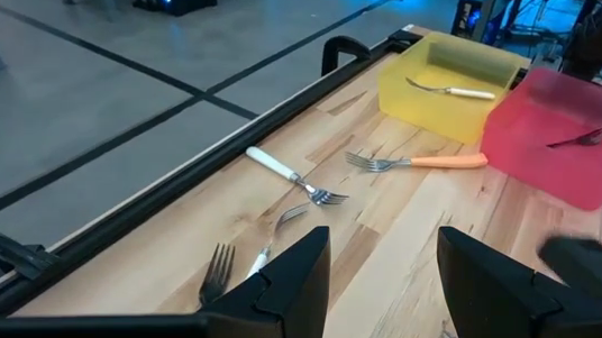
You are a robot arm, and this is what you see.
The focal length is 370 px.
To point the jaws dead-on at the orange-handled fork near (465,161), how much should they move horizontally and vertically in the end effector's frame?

right by 14.8 centimetres and down by 9.3 centimetres

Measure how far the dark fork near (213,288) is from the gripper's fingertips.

approx. 28.7 centimetres

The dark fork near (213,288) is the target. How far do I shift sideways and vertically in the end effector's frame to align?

left by 14.1 centimetres and down by 15.9 centimetres

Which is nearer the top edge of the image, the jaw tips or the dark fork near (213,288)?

the jaw tips

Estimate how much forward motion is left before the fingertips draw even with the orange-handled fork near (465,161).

approx. 38.8 centimetres

